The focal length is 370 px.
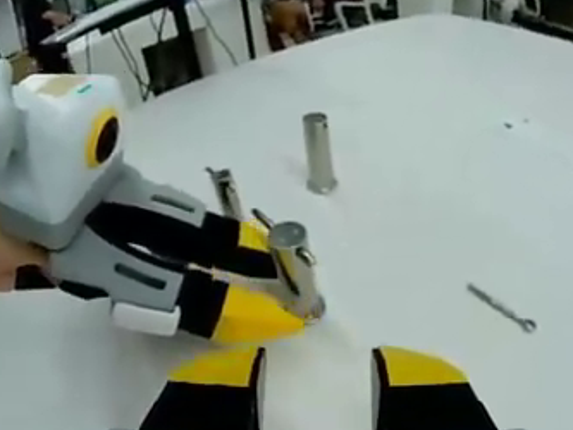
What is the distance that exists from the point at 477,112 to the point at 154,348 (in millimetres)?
406

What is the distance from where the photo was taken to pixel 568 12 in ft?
9.997

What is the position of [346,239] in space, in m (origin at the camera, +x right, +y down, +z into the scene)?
(0.043, 0.018, 0.257)

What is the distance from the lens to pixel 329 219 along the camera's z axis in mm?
276

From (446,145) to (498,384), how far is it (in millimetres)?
245

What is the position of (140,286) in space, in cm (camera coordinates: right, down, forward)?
(-6.7, 3.3, 15.6)

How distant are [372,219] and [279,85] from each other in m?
0.326

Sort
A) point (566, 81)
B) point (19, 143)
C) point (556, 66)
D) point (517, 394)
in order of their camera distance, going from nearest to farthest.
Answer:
1. point (19, 143)
2. point (517, 394)
3. point (566, 81)
4. point (556, 66)

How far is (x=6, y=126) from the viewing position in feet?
0.351

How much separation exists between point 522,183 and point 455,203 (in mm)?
74

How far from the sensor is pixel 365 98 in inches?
17.30

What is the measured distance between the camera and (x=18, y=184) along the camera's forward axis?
0.121 metres

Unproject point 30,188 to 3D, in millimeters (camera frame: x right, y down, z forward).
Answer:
(-104, -9, 121)

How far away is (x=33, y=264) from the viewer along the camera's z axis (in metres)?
0.159

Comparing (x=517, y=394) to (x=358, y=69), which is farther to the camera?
(x=358, y=69)

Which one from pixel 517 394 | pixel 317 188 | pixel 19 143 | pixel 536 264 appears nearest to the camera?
pixel 19 143

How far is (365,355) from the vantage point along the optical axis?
0.610 ft

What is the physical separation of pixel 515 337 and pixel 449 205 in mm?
123

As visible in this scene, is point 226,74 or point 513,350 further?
point 226,74

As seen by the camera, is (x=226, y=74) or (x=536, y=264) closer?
(x=536, y=264)

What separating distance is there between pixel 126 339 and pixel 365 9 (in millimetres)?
2490

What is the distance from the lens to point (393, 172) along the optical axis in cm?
30.9

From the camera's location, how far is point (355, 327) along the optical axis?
0.658 ft
